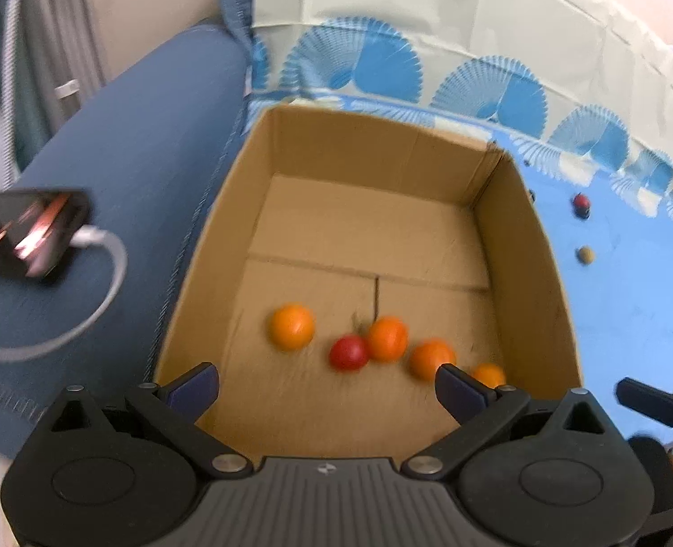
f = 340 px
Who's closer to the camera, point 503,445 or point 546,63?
Point 503,445
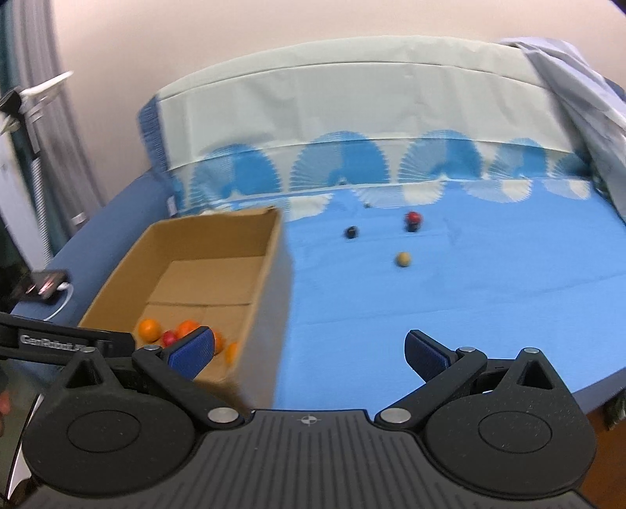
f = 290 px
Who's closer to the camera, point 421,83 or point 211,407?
Point 211,407
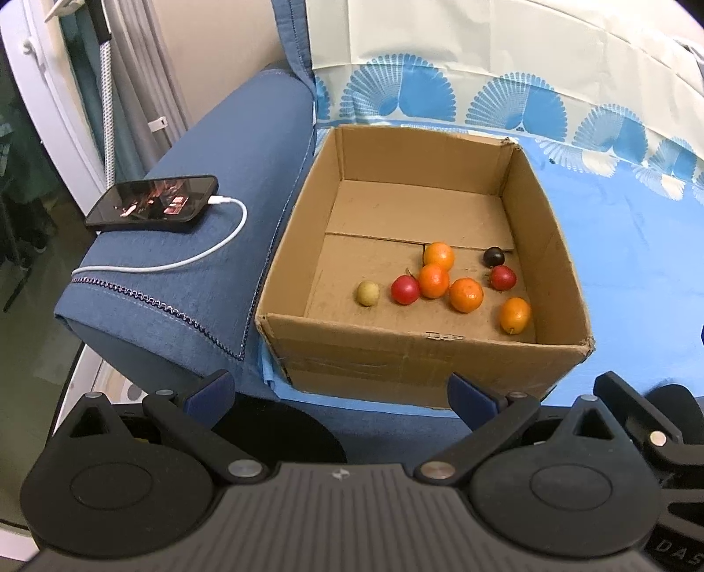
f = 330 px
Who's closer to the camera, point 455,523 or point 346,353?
Point 455,523
